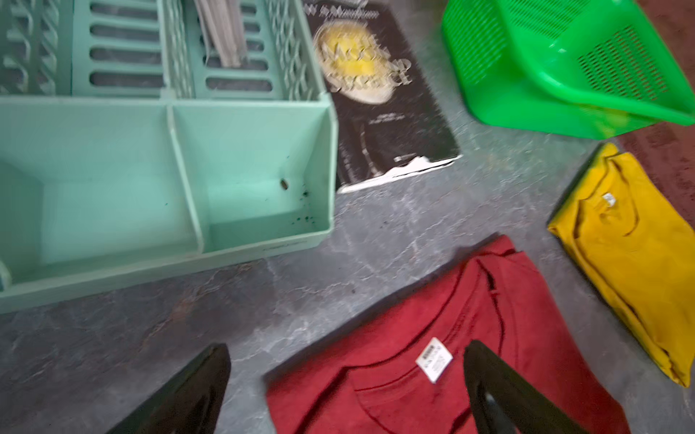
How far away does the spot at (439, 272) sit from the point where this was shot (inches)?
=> 9.6 inches
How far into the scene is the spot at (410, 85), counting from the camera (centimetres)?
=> 28.4 centimetres
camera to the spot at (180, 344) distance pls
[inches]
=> 6.3 inches
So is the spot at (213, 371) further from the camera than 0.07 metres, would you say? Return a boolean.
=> true
